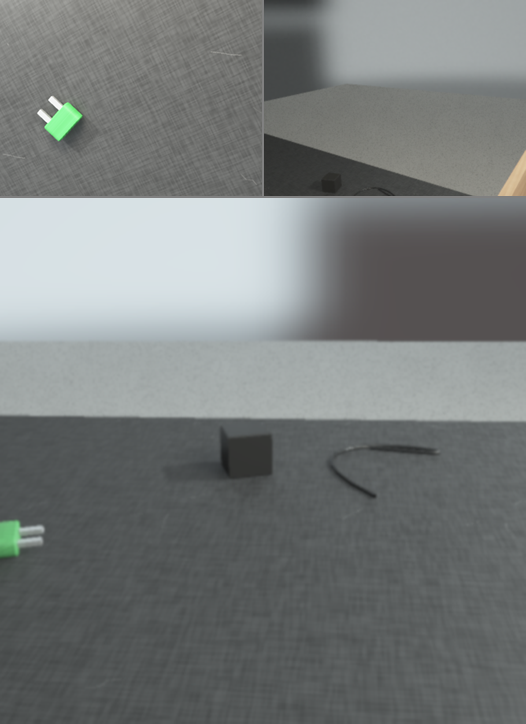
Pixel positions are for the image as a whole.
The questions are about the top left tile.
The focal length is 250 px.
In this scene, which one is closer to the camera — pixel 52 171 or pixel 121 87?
pixel 121 87

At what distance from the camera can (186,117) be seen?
0.919 ft

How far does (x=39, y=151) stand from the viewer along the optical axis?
1.012 feet

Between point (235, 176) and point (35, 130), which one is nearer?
point (235, 176)

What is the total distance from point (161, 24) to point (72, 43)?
0.335 ft

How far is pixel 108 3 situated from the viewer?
0.270m

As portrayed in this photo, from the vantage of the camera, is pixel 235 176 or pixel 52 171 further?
pixel 52 171

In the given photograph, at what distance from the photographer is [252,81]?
266mm

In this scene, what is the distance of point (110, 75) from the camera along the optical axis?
0.927 ft

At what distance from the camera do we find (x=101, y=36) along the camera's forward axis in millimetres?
277

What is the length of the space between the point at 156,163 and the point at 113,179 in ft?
0.188

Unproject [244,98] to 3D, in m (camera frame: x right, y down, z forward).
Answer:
(0.121, 0.001, 0.270)

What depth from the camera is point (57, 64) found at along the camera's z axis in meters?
0.288

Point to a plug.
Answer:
[60, 119]

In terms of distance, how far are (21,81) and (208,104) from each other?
22.1cm

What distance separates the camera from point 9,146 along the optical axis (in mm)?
313

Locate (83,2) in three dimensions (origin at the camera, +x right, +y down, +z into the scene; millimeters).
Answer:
(-53, -106, 273)

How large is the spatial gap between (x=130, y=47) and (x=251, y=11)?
12.8 cm
